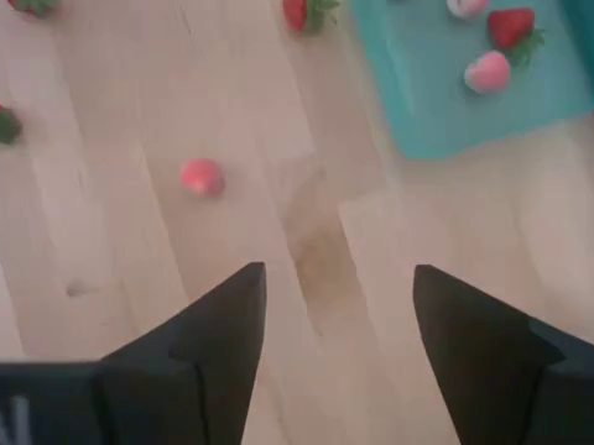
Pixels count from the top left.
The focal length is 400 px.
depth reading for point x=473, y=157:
334 mm
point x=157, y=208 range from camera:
340 mm
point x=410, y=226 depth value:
334 mm
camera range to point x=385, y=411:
328 mm
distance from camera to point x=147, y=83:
345 mm
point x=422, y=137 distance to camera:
336 mm
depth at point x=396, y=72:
339 mm
